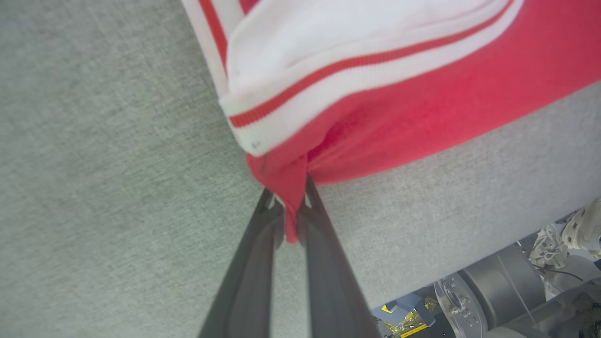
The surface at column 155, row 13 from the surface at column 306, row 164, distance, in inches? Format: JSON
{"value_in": 2.8}
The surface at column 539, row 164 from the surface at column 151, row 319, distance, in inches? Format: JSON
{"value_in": 9.2}
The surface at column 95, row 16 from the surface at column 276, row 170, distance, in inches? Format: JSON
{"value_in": 3.0}
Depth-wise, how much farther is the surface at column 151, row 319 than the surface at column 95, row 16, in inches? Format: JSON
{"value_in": 2.2}
